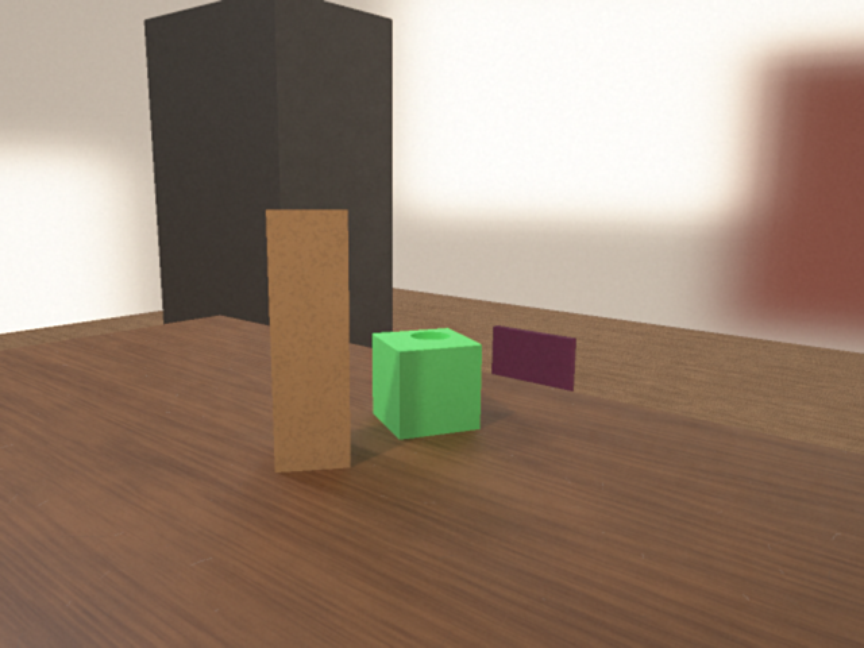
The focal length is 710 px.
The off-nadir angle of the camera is 79°.
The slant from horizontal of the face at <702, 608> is 0°.
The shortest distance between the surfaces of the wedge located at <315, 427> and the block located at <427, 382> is 4.2 centimeters.
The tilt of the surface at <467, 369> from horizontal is 90°.
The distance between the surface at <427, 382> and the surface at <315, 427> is 10.7 centimeters.
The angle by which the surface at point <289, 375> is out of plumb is 0°.
